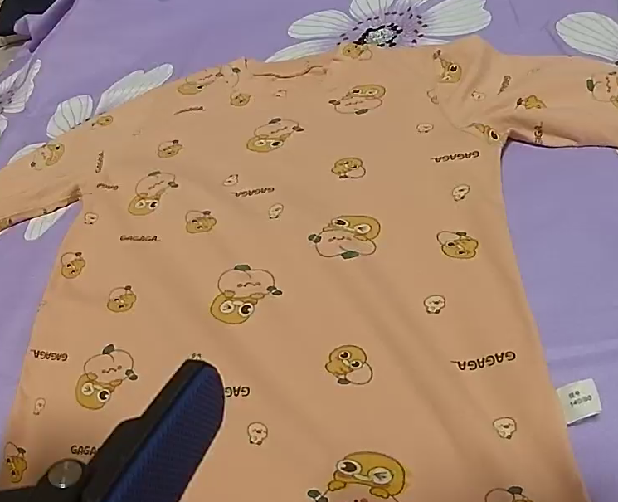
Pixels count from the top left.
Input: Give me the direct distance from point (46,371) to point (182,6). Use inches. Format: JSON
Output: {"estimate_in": 20.4}
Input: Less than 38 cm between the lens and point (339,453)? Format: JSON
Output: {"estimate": true}
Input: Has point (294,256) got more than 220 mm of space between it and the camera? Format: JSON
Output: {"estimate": true}
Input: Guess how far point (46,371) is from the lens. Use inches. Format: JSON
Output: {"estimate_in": 12.8}
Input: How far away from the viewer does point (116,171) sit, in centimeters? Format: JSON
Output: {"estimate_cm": 44.1}
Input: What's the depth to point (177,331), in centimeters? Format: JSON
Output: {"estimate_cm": 32.0}
